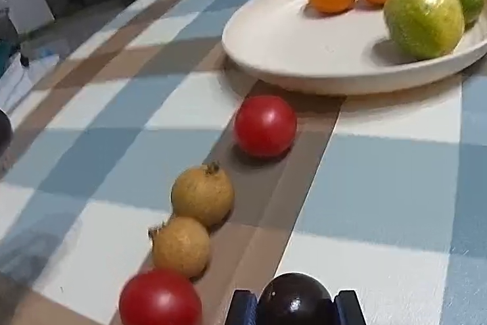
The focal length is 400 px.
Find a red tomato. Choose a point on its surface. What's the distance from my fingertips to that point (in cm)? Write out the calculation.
Where the fingertips would meet: pixel (296, 316), depth: about 12.9 cm
Red tomato: pixel (265, 126), depth: about 18.9 cm
Ahead = object depth - fingertip depth = 18.9 - 12.9 = 6.0 cm
Right of the fingertips: about -1.4 cm
Down from the fingertips: about -7.4 cm
Straight-line distance = sqrt(ahead^2 + right^2 + down^2) = sqrt(6.0^2 + (-1.4)^2 + (-7.4)^2) = 9.6 cm
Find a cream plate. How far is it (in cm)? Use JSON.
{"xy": [274, 49], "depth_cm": 27.4}
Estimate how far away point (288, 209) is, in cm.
18.3
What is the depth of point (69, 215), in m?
0.223
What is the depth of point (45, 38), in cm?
261.8
